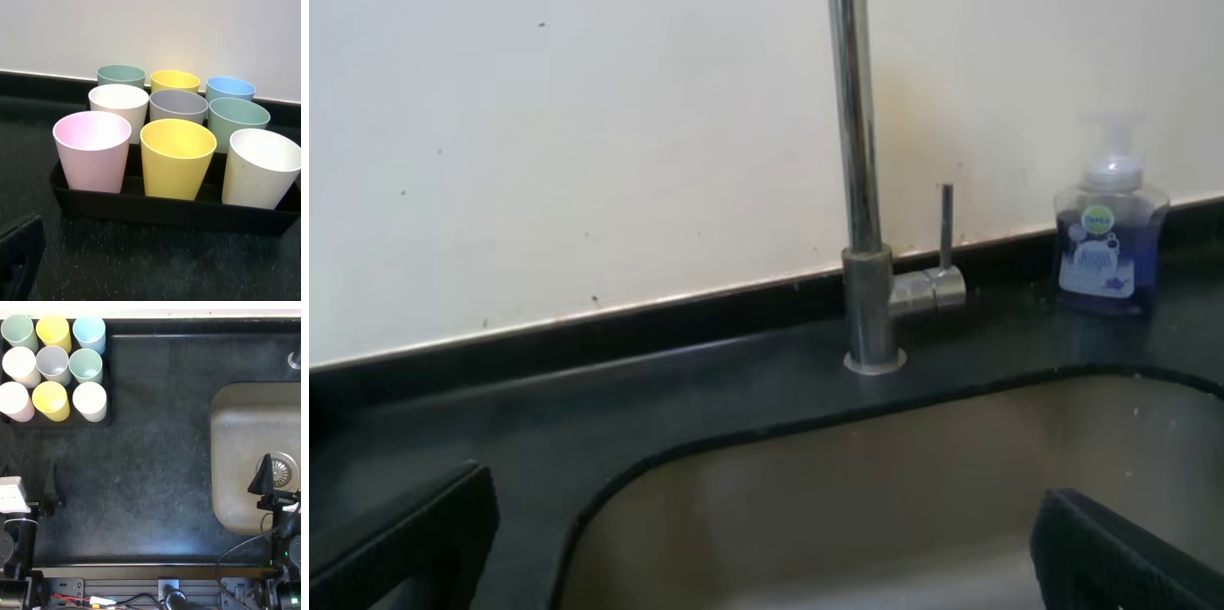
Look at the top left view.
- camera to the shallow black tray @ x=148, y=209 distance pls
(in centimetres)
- Approximately 27 cm.
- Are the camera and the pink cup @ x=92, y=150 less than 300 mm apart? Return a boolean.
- True
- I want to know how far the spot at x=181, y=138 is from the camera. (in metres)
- Approximately 0.30 m.
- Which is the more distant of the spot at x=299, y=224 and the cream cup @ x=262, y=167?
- I think the spot at x=299, y=224.
